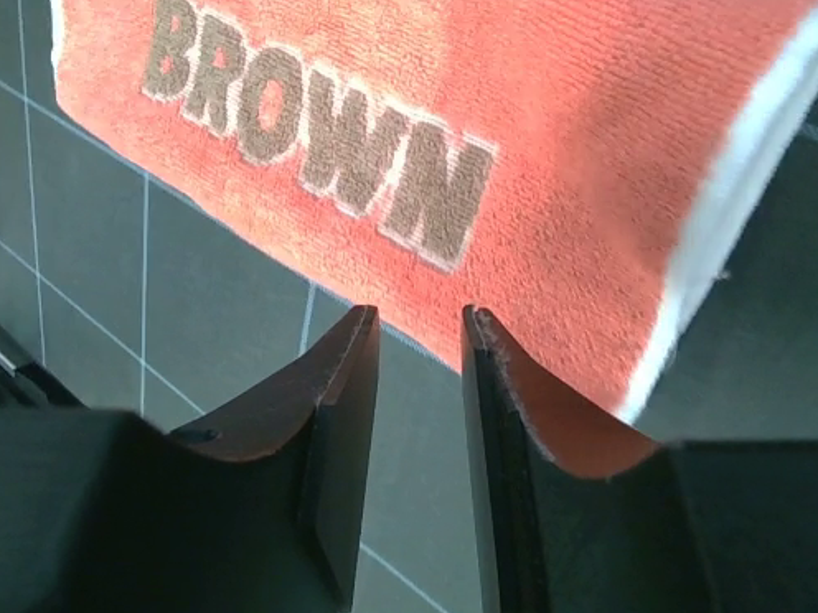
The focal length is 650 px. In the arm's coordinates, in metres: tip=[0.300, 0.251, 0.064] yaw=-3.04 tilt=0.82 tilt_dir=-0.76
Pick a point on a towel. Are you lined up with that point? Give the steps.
Towel: pixel (457, 79)
Spot straight below the gripper: (486, 284)
Offset right in the picture ≈ -0.012 m
Offset up in the picture ≈ 0.053 m
Picture right, in the arm's axes = (cos(yaw), sin(yaw)) = (cos(-3.04), sin(-3.04)) = (-0.995, -0.101)
Picture up, in the arm's axes = (-sin(yaw), cos(yaw)) = (0.101, -0.995)
Move = offset right * picture right + offset up * picture up = -0.012 * (-0.995, -0.101) + 0.053 * (0.101, -0.995) = (0.017, -0.052) m
Target = tip + move = (0.300, 0.251) + (0.017, -0.052) = (0.317, 0.199) m
Length of the move = sqrt(0.017^2 + (-0.052)^2) = 0.055 m
Lined up (within 0.02 m)? 0.055 >= 0.02, so no
